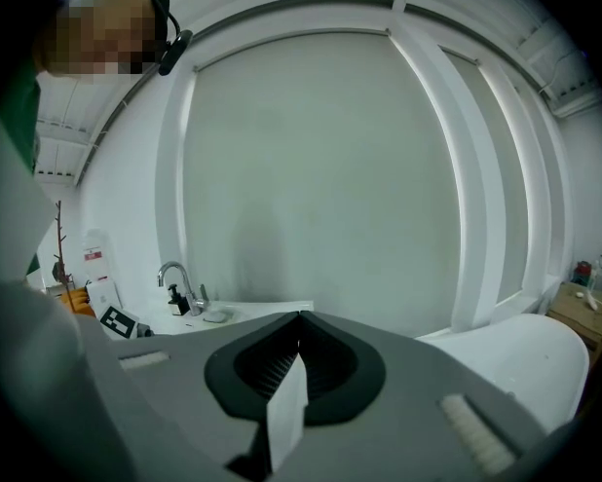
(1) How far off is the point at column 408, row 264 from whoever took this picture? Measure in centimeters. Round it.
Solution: 51 centimeters
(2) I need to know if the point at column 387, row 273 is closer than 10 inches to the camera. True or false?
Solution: False
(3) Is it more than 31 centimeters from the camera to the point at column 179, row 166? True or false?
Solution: True
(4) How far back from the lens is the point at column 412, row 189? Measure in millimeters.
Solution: 489 millimeters
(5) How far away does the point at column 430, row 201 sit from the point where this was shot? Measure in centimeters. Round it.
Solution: 48 centimeters
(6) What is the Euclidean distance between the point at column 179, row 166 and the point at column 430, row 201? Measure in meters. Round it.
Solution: 1.30 meters
